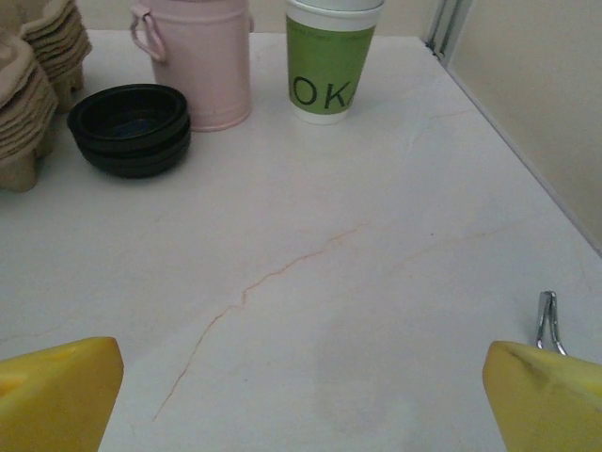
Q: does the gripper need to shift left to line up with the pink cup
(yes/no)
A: yes
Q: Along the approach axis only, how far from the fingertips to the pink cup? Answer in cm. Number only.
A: 25.6
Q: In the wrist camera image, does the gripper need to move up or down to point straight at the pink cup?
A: up
